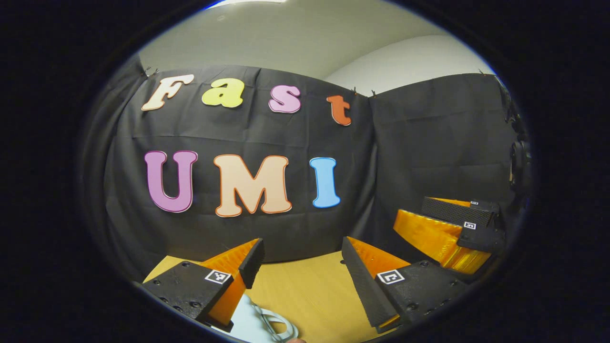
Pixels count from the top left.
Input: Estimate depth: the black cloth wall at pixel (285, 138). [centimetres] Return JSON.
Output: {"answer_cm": 77.4}
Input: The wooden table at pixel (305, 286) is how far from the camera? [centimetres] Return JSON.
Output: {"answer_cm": 45.1}
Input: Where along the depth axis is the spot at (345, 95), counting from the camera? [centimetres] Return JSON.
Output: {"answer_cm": 102.2}
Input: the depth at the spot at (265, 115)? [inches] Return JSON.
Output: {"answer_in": 29.0}
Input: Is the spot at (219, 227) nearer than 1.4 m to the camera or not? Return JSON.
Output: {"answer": true}
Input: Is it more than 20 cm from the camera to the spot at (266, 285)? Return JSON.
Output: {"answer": true}
